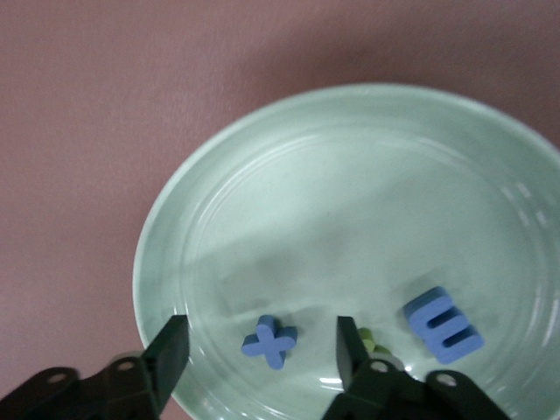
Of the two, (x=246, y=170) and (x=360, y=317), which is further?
(x=360, y=317)

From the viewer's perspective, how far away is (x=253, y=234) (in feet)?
0.529

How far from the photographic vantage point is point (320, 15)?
0.430 feet

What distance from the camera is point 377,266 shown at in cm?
16.0

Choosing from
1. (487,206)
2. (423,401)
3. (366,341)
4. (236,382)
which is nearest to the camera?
(423,401)

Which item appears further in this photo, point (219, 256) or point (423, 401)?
point (219, 256)

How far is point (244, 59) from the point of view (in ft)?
0.458

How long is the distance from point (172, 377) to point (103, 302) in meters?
0.080

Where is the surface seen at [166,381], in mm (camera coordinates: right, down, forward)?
(-44, 63, 127)

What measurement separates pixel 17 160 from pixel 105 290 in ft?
0.259

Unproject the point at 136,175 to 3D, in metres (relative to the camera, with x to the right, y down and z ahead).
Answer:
(-0.070, -0.018, 0.162)

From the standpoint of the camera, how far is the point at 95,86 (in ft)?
0.492

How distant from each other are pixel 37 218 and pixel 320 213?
0.148 meters

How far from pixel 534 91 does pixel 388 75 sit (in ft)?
0.187

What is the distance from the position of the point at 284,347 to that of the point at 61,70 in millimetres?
167

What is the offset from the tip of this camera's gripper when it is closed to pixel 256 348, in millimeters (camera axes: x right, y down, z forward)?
(-3, 7, 11)

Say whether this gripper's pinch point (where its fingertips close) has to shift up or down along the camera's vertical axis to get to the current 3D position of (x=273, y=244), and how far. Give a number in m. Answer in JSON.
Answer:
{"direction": "up", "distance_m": 0.048}

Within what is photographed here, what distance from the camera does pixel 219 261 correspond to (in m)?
0.167

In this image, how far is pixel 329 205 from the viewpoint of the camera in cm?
15.2

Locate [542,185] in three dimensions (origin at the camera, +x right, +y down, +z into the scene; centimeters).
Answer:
(9.6, -1.1, 12.4)

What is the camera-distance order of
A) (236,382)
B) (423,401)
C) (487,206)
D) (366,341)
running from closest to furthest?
(423,401) < (487,206) < (366,341) < (236,382)

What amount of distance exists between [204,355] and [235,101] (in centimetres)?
13.2

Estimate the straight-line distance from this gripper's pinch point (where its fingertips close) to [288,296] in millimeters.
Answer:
25

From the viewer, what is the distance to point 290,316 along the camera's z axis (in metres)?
0.174

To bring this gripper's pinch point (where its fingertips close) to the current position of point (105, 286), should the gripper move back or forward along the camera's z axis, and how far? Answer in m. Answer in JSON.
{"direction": "forward", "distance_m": 0.022}

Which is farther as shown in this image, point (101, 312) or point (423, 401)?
point (101, 312)

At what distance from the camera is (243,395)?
7.47 inches
